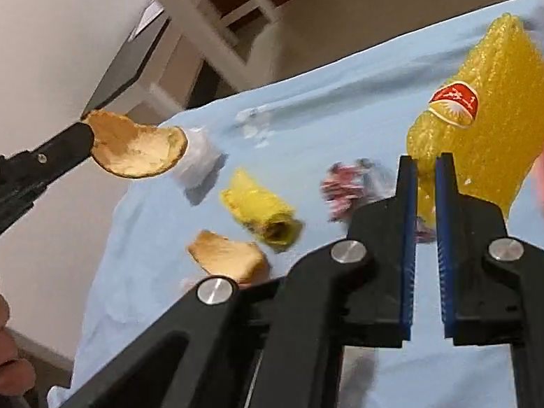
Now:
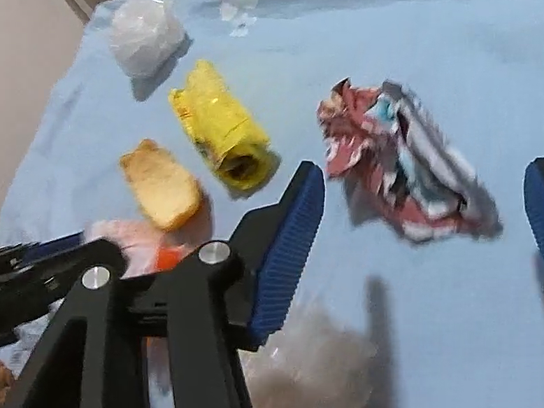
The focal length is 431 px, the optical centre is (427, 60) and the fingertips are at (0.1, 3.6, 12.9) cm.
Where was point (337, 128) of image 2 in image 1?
[334, 193]
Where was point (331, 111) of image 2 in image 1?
[329, 183]
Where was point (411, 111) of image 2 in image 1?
[377, 173]
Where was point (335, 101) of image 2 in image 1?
[332, 177]
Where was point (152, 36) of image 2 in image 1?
[197, 157]
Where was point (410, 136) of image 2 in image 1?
[377, 187]
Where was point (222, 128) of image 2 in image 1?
[262, 209]
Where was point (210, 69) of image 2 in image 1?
[247, 172]
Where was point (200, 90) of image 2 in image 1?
[242, 187]
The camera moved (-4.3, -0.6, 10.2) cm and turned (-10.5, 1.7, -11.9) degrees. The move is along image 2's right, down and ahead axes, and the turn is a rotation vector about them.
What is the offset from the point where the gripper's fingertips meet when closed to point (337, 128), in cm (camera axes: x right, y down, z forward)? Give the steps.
Same point in image 1: (334, 193)
Lens distortion: too large to triangulate
Depth by eye ≈ 17.2 cm
Right of the camera = (x − centre x) × depth / focal length = (337 − 427) × 17.2 / 431 = -3.6 cm
Down from the camera = (y − centre y) × depth / focal length = (128 − 60) × 17.2 / 431 = 2.7 cm
Offset = (right, down, depth) − fingertips = (-3.6, 2.7, 17.2) − (0.1, 3.6, 12.9) = (-3.7, -0.9, 4.3) cm
Would the fingertips close on that exact spot? no
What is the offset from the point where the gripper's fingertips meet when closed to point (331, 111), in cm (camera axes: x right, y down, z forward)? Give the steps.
Same point in image 1: (329, 183)
Lens distortion: too large to triangulate
Depth by eye ≈ 18.2 cm
Right of the camera = (x − centre x) × depth / focal length = (331 − 427) × 18.2 / 431 = -4.1 cm
Down from the camera = (y − centre y) × depth / focal length = (111 − 60) × 18.2 / 431 = 2.2 cm
Offset = (right, down, depth) − fingertips = (-4.1, 2.2, 18.2) − (0.1, 3.6, 12.9) = (-4.2, -1.4, 5.3) cm
Would the fingertips close on that exact spot? no
